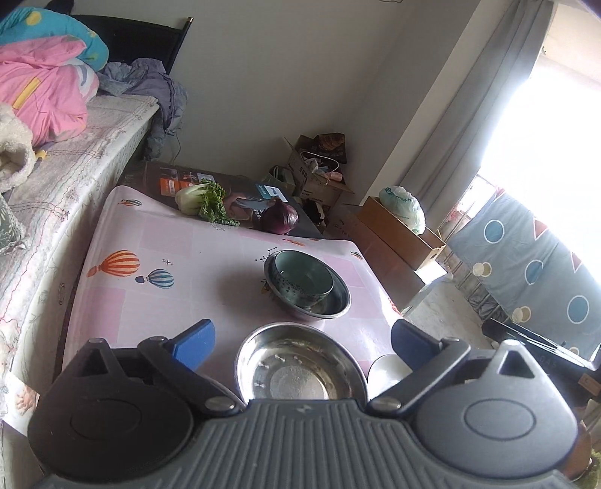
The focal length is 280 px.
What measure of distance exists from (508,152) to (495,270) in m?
1.159

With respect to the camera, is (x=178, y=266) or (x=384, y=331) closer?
(x=178, y=266)

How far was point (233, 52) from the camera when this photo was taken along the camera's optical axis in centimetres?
140.8

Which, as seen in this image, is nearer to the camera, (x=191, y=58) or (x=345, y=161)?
(x=191, y=58)

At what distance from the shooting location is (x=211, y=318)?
0.402m

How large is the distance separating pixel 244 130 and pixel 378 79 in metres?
1.050

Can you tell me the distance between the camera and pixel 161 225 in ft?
1.663

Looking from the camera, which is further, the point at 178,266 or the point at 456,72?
the point at 456,72

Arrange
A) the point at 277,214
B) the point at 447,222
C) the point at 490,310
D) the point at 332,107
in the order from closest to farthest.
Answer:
the point at 277,214, the point at 332,107, the point at 490,310, the point at 447,222

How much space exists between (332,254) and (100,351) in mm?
679

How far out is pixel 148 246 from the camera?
1.473 feet

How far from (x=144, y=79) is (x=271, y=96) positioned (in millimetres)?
899

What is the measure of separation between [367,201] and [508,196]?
179.6cm

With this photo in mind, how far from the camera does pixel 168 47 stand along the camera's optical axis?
3.989 feet

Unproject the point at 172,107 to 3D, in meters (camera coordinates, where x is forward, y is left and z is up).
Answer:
(1.248, 0.708, 0.803)

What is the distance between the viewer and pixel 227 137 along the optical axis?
1.792 m

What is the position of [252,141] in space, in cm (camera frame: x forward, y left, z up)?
(187.0, 36.7, 81.5)

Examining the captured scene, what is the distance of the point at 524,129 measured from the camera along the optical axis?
1.798m

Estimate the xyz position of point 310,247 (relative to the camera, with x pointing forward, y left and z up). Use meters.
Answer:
(0.712, -0.018, 0.021)

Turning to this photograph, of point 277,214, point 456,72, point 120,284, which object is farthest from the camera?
point 456,72

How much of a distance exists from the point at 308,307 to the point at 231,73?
1.707 m

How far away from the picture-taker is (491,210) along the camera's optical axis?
2182 millimetres

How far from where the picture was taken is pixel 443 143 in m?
1.502
